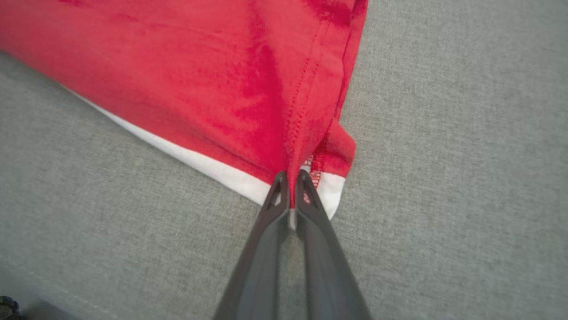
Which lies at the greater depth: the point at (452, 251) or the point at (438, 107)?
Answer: point at (438, 107)
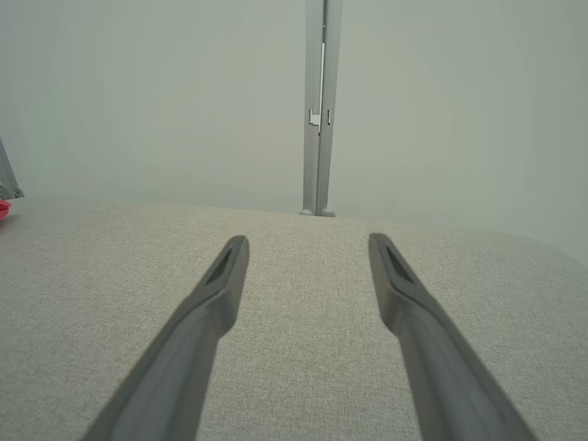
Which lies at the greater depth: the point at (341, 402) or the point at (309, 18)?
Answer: point at (309, 18)
